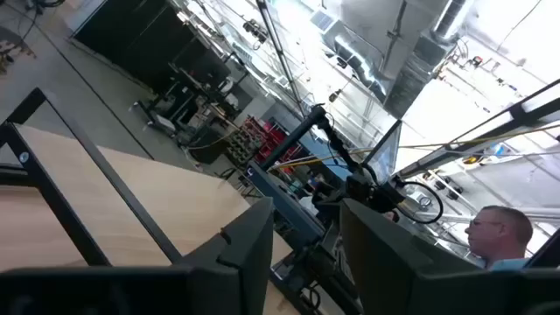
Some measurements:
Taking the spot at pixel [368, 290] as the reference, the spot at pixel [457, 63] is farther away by 109.7 in.
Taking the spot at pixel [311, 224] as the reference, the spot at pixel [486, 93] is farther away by 69.0 in.
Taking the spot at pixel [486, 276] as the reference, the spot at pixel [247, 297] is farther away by 0.9 in.
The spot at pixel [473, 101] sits 117.3 in from the camera.
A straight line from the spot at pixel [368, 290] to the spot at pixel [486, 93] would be 138.7 in long.
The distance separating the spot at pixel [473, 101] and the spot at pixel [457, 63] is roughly 17.8 in.
